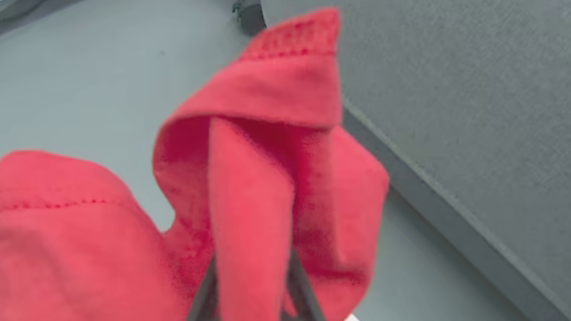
> Which is the more faraway one, point (447, 4) or point (471, 318)?
point (471, 318)
> Depth of point (140, 148) from the viewer in m? Leave out the unit.
0.555
> Of the two, point (440, 159) and point (234, 99), which is closest to the camera?
point (234, 99)
> At what distance from the camera does point (547, 121) appear in m? Leave out the unit.
0.320
> Judge whether point (117, 28) lies more than 0.3 m away from the camera.
yes
